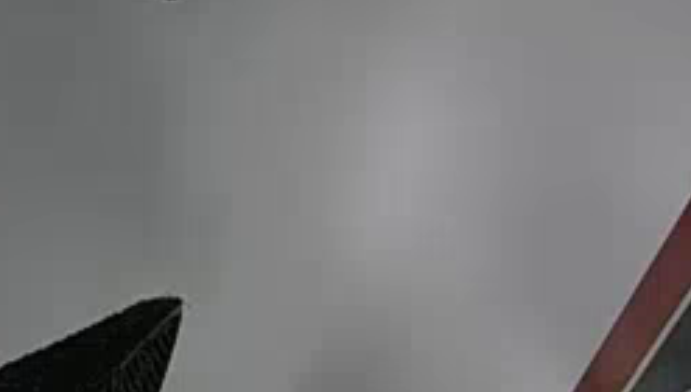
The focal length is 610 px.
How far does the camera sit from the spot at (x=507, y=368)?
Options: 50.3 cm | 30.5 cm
50.3 cm
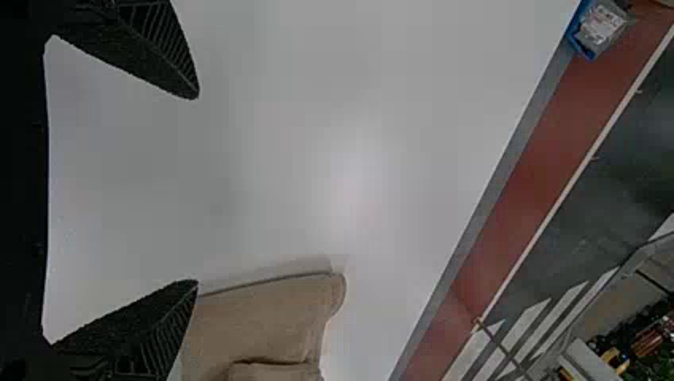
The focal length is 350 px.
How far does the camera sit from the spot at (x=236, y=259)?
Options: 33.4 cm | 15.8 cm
33.4 cm
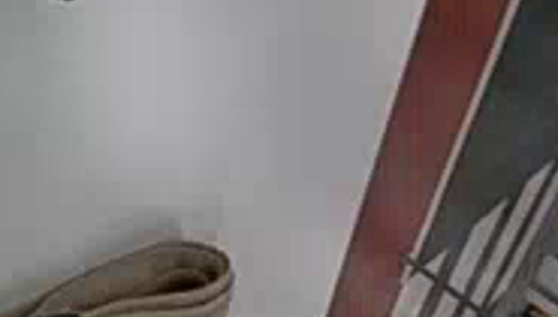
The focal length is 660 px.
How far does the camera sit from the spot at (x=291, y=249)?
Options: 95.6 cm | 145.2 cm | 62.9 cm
62.9 cm
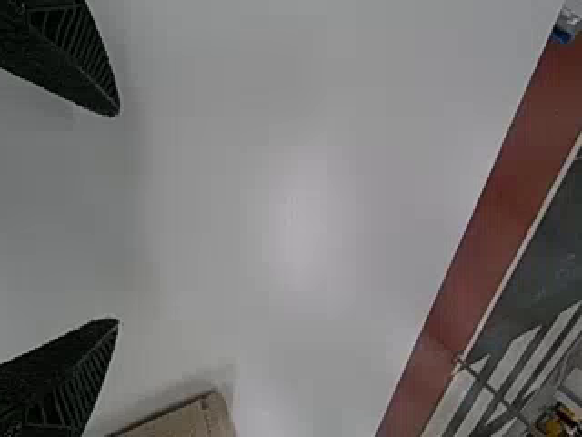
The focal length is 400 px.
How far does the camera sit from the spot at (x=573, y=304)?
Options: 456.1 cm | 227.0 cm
456.1 cm
